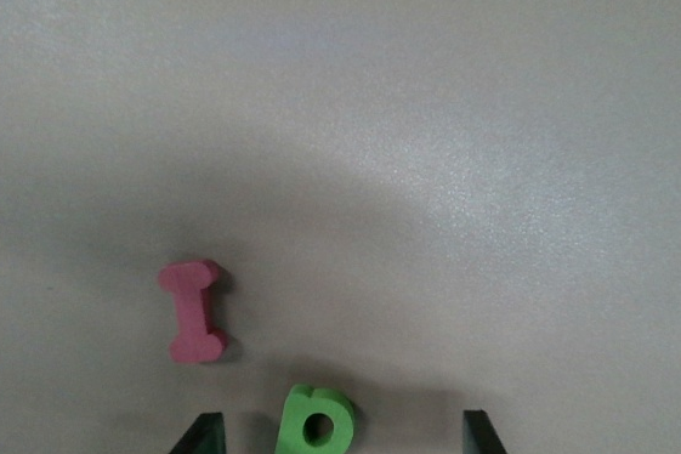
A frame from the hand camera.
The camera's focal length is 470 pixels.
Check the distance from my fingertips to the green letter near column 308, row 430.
0.5 inches.
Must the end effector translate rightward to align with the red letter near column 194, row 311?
No.
